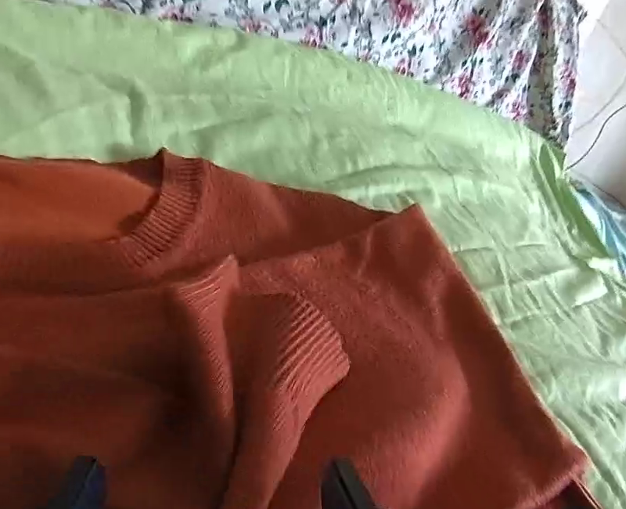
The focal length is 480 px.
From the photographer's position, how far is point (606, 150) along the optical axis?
4.554 feet

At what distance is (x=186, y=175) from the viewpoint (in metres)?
0.29

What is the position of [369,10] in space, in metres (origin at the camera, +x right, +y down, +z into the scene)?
(0.080, -0.294, 0.530)

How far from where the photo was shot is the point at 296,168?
0.36 meters

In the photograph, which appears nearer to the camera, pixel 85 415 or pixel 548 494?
pixel 85 415

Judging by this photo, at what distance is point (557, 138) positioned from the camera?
77.8 centimetres

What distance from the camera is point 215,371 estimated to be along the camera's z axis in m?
0.16

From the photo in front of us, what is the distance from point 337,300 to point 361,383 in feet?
0.19

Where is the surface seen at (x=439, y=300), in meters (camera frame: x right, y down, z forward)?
(0.081, 0.027, 0.300)

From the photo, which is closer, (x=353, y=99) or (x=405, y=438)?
(x=405, y=438)

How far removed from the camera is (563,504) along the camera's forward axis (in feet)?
0.67

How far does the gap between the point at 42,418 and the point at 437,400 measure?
17.5 centimetres

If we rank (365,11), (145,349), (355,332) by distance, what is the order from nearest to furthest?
(145,349) → (355,332) → (365,11)

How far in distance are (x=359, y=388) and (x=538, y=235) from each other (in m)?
0.37

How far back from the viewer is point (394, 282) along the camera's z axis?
29.3cm

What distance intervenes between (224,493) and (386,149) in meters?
0.34

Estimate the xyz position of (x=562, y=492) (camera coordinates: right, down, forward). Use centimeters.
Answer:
(13.8, 11.4, 20.8)

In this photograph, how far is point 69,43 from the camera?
0.33 metres

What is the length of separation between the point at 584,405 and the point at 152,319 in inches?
11.22

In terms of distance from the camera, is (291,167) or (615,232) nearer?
(291,167)

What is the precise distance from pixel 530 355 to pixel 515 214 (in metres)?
0.22

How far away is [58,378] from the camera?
14.4 cm

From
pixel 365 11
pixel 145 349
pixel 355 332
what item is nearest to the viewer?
pixel 145 349
